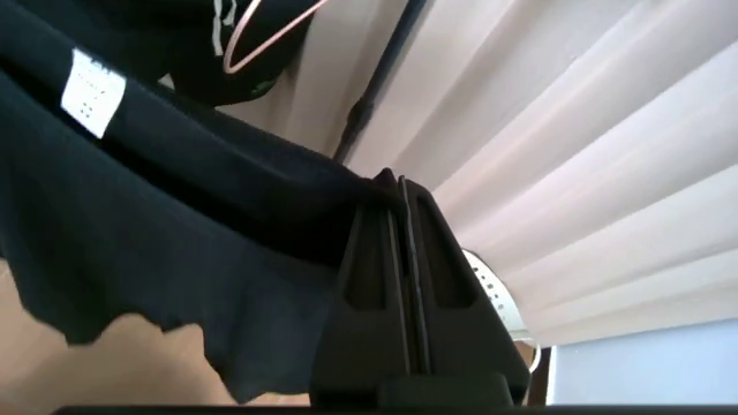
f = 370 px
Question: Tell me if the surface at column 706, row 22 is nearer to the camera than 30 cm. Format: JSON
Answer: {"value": false}

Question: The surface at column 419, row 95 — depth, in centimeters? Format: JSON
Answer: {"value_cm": 81.4}

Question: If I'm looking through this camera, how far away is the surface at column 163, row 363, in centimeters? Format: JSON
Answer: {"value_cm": 106.3}

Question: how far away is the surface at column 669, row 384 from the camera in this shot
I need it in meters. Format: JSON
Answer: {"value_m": 0.993}

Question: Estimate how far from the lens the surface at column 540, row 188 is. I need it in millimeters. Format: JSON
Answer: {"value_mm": 849}

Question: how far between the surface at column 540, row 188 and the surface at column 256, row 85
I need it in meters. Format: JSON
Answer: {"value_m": 0.653}

